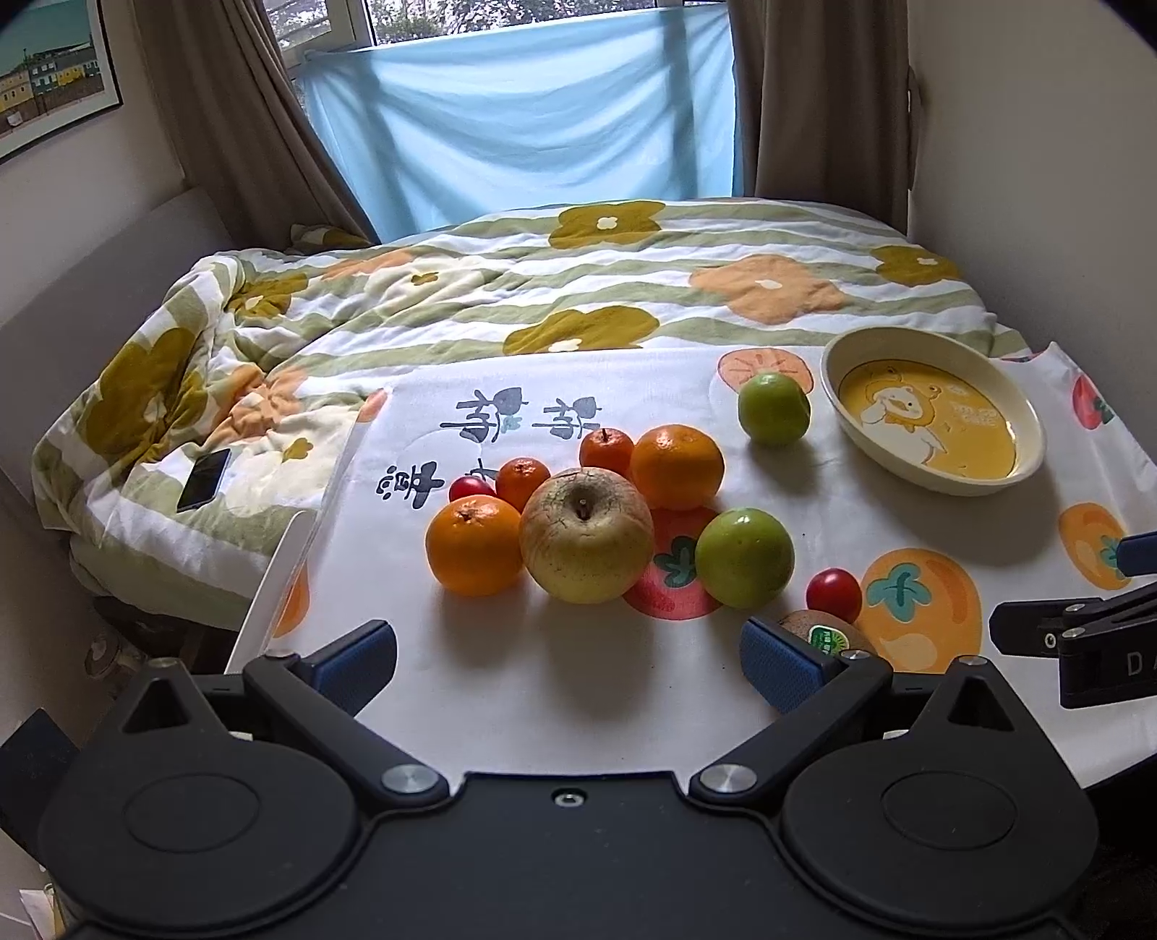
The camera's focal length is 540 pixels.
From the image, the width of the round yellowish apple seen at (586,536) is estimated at 0.069 meters.
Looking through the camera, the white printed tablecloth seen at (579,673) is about 0.278 meters away.
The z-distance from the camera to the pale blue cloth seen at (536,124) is 1.331 meters.
